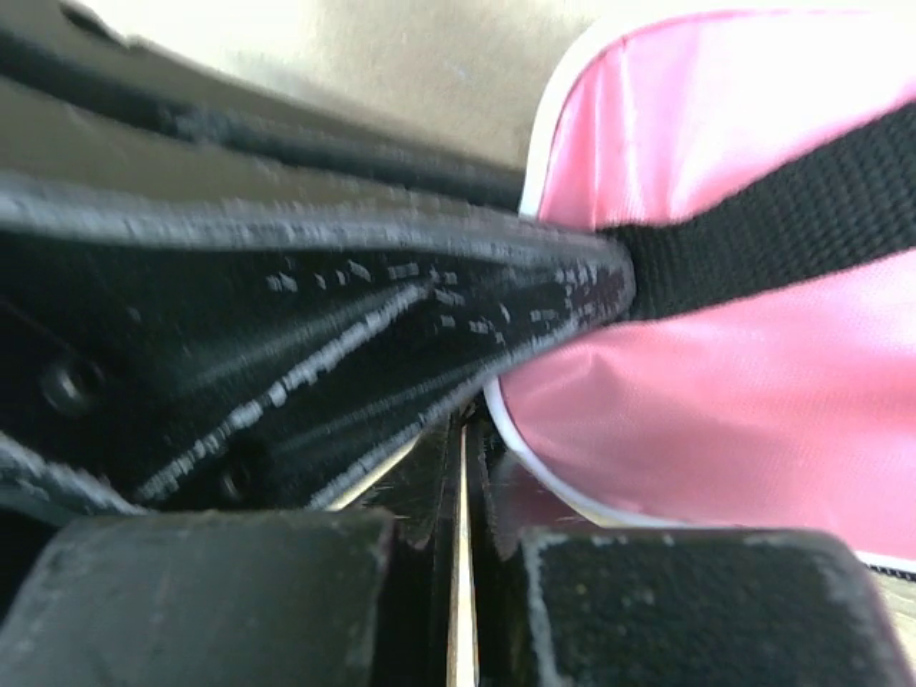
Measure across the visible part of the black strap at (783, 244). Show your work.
Physical size ≈ 1.6 cm
Edge pixels: (758, 182), (799, 281)
Apparent size = √((799 − 758)² + (281 − 182)²) = 107 px
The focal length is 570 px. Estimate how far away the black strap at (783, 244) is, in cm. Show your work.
Depth = focal length × physical size ÷ apparent size = 570 × 1.6 ÷ 107 = 8.5 cm
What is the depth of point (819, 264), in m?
0.081
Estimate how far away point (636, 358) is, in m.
0.095
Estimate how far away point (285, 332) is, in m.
0.074
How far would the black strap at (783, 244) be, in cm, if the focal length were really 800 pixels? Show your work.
Depth = focal length × physical size ÷ apparent size = 800 × 1.6 ÷ 107 = 12.0 cm
